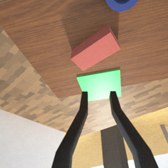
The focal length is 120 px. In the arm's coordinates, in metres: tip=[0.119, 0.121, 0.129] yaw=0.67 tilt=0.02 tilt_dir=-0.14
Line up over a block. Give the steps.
Block: pixel (95, 49)
Spot straight below the gripper: (94, 47)
Error right in the picture ≈ 0.002 m
Error up in the picture ≈ -0.003 m
Picture right, in the arm's axes = (cos(yaw), sin(yaw)) = (cos(0.67), sin(0.67)) = (0.784, 0.621)
Picture up, in the arm's axes = (-sin(yaw), cos(yaw)) = (-0.621, 0.784)
Move = error right · picture right + error up · picture up = 0.002 · (0.784, 0.621) + (-0.003) · (-0.621, 0.784) = (0.003, -0.001) m
New position = tip + move = (0.119, 0.121) + (0.003, -0.001) = (0.122, 0.120) m
Distance to move = √(0.003² + (-0.001)²) = 0.003 m
Lined up before moving (within 0.02 m)? 0.003 < 0.02, so yes
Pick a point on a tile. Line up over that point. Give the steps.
Tile: pixel (100, 84)
Spot straight below the gripper: (94, 47)
Error right in the picture ≈ 0.021 m
Error up in the picture ≈ -0.124 m
Picture right, in the arm's axes = (cos(yaw), sin(yaw)) = (cos(0.67), sin(0.67)) = (0.784, 0.621)
Picture up, in the arm's axes = (-sin(yaw), cos(yaw)) = (-0.621, 0.784)
Move = error right · picture right + error up · picture up = 0.021 · (0.784, 0.621) + (-0.124) · (-0.621, 0.784) = (0.093, -0.084) m
New position = tip + move = (0.119, 0.121) + (0.093, -0.084) = (0.212, 0.037) m
Distance to move = √(0.093² + (-0.084)²) = 0.125 m
Lined up before moving (within 0.02 m)? 0.125 ≥ 0.02, so no
